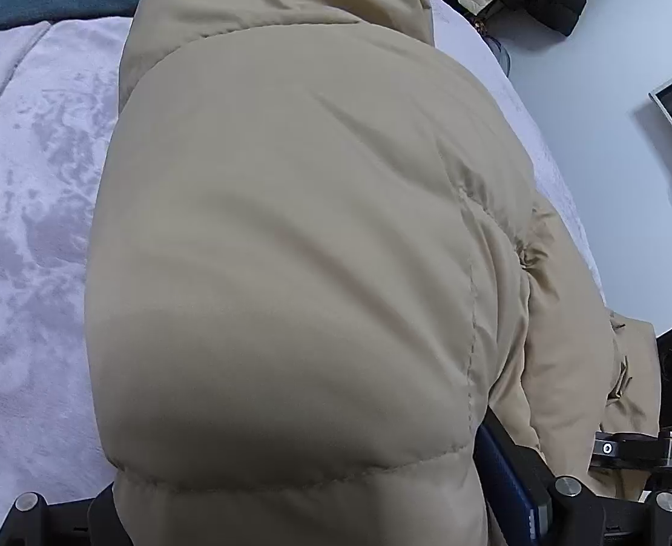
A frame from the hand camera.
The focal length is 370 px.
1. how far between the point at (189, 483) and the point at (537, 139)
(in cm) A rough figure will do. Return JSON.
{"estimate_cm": 84}
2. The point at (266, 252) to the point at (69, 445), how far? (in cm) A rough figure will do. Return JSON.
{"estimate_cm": 17}
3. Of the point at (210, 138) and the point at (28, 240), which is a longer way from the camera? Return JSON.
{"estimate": "point at (28, 240)"}
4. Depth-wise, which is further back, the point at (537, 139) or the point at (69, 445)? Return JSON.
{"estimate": "point at (537, 139)"}
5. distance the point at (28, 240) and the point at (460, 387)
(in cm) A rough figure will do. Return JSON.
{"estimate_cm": 26}
